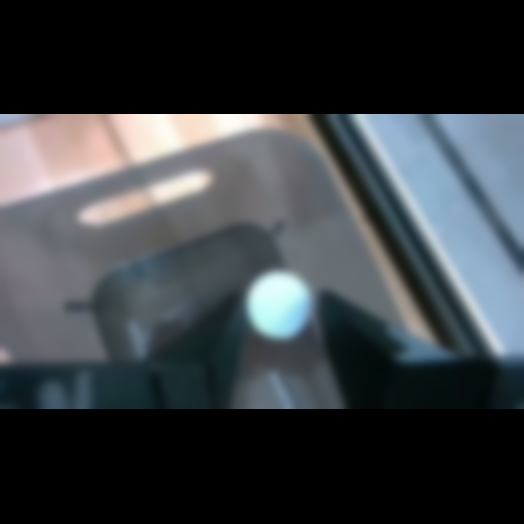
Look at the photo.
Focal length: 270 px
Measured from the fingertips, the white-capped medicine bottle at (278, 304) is 0.2 inches away.
